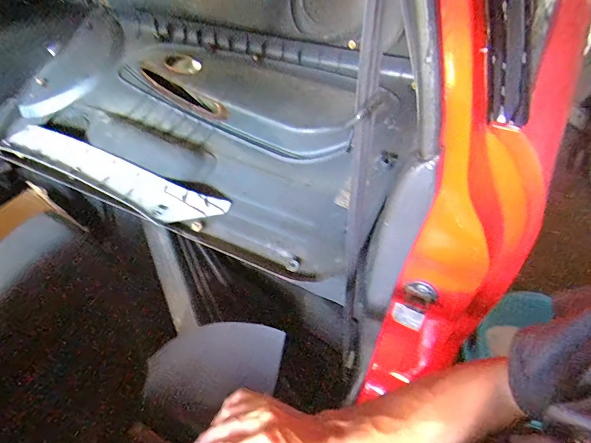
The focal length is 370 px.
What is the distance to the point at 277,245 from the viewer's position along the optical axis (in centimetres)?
78.5

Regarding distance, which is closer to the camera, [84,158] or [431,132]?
[431,132]

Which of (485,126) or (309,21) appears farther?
(309,21)

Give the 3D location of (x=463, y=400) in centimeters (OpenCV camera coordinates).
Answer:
(16.6, 17.7, 37.3)

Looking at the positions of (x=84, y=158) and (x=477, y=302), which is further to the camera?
(x=84, y=158)

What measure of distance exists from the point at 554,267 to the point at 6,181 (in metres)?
2.402

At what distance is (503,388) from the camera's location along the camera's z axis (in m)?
0.367

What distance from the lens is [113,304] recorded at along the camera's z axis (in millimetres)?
827

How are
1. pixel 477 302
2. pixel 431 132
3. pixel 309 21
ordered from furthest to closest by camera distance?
pixel 309 21
pixel 477 302
pixel 431 132

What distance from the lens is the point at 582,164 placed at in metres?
1.875

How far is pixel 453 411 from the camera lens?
1.217 feet

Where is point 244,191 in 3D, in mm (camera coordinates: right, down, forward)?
(-117, -68, 850)

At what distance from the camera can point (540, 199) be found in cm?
44.4

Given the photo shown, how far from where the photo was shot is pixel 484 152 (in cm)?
40.8

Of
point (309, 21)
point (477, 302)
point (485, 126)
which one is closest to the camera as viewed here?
point (485, 126)

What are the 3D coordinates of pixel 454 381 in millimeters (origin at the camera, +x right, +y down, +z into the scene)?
(164, 165, 387)

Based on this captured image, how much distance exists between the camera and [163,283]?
86.1 cm

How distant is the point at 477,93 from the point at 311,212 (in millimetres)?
480

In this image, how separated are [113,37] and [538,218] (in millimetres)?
1300

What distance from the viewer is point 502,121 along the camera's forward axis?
1.251 ft

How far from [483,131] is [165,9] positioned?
3.630ft

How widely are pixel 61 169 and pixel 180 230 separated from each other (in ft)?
1.291

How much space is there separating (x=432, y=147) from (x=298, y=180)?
529 mm
